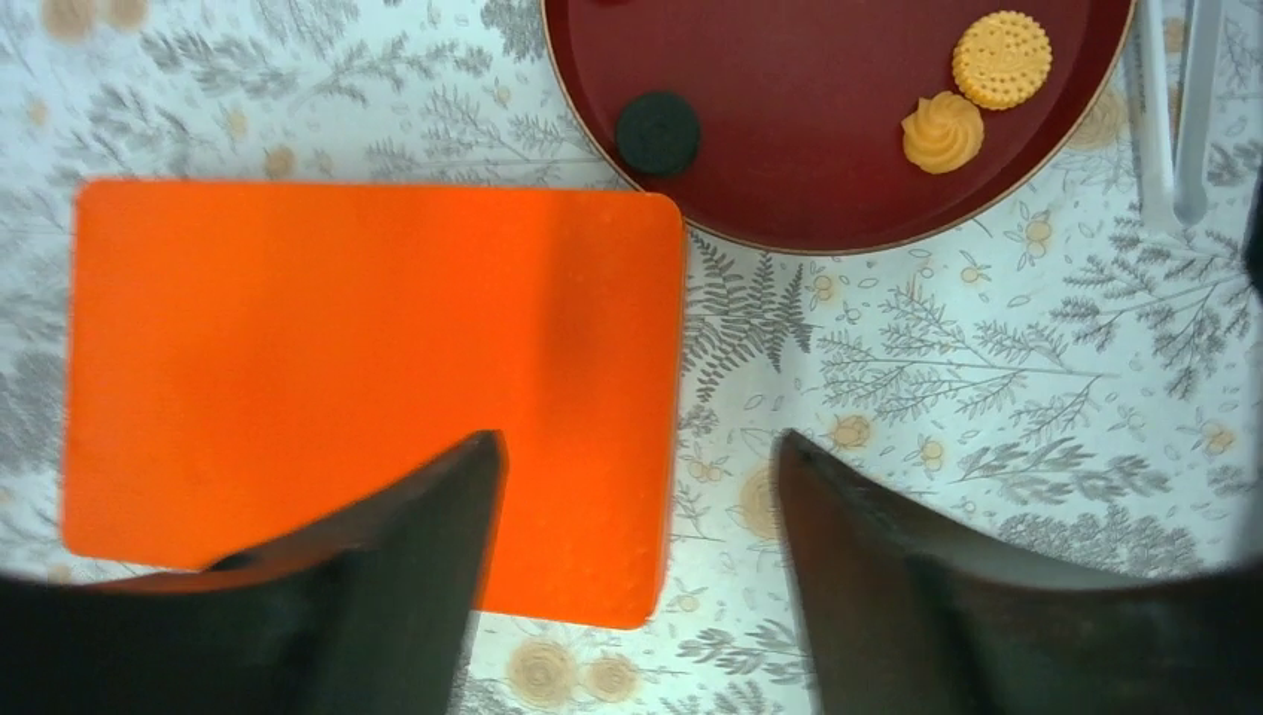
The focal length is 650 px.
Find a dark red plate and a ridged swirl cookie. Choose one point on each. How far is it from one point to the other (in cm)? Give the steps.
Dark red plate: pixel (800, 73), depth ≈ 35.6 cm
Ridged swirl cookie: pixel (945, 122), depth ≈ 33.5 cm
Difference across the image ≈ 7.9 cm
Depth difference = 35.6 − 33.5 = 2.1 cm
Distance = √(difference across the image² + depth difference²) = √(7.9² + 2.1²) = 8.2 cm
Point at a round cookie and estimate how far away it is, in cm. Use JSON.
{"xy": [1001, 55], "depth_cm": 33.1}
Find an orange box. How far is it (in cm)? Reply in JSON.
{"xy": [322, 326], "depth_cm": 31.3}
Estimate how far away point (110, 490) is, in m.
0.330
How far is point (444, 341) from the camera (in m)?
0.304
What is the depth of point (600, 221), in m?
0.293
